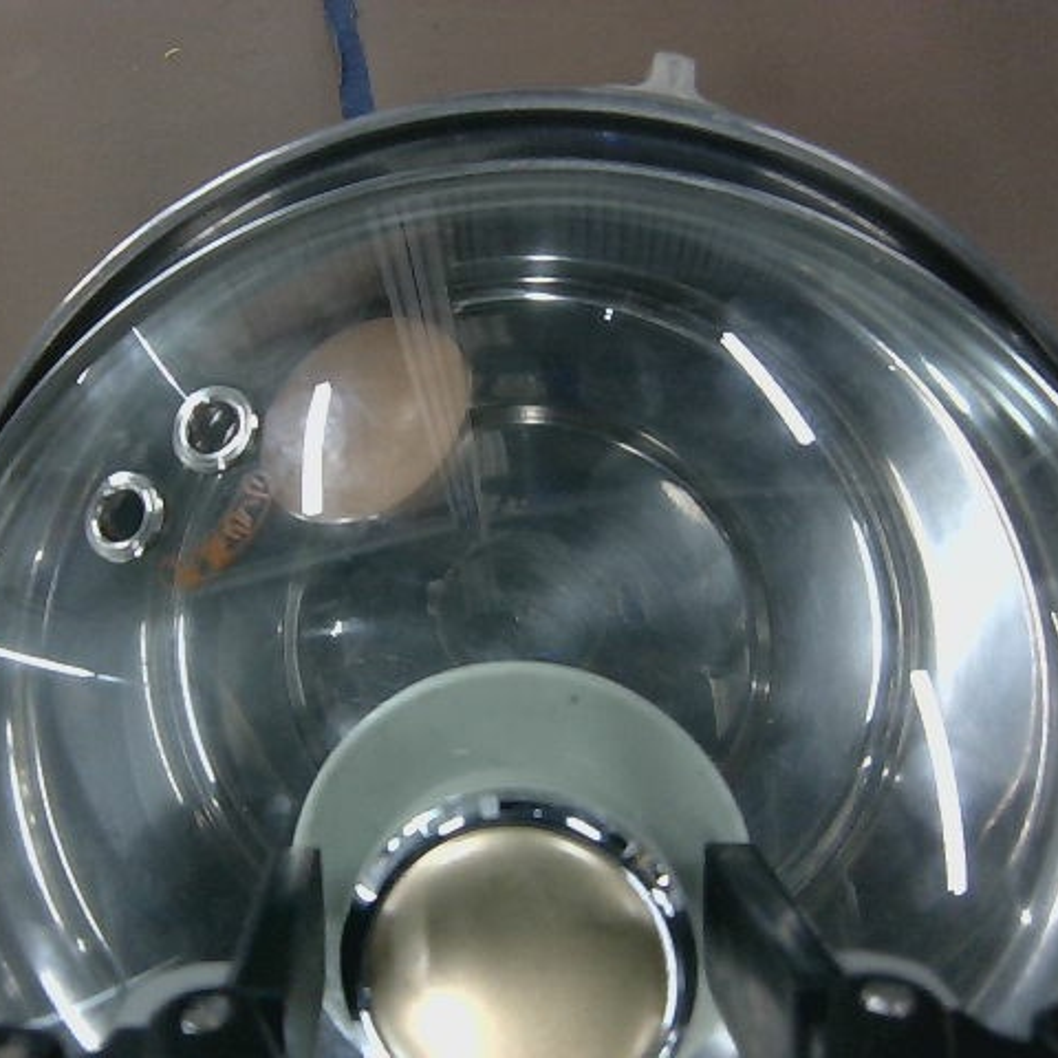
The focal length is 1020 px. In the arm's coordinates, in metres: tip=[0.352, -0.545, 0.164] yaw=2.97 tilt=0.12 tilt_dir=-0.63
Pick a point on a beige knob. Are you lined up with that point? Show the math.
Beige knob: pixel (519, 935)
Going straight down, the gripper lands at: (512, 905)
Error right in the picture ≈ 0.001 m
Error up in the picture ≈ 0.005 m, ignoring height (the point only appears below the landing spot because of the viewpoint)
Picture right, in the arm's axes = (cos(yaw), sin(yaw)) = (cos(2.97), sin(2.97)) = (-0.985, 0.171)
Picture up, in the arm's axes = (-sin(yaw), cos(yaw)) = (-0.171, -0.985)
Move = error right * picture right + error up * picture up = 0.001 * (-0.985, 0.171) + 0.005 * (-0.171, -0.985) = (-0.002, -0.005) m
Target = tip + move = (0.352, -0.545) + (-0.002, -0.005) = (0.350, -0.550) m
Length of the move = sqrt((-0.002)^2 + (-0.005)^2) = 0.005 m
Lined up (within 0.02 m)? 0.005 < 0.02, so yes
